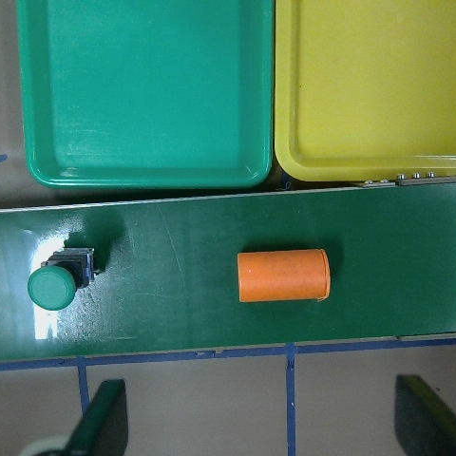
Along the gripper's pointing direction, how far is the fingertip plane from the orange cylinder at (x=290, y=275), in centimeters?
23.9
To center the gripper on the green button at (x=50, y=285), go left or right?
left
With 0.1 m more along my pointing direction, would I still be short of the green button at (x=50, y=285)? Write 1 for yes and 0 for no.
1
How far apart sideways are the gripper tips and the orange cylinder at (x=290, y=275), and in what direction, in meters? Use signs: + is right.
0.046
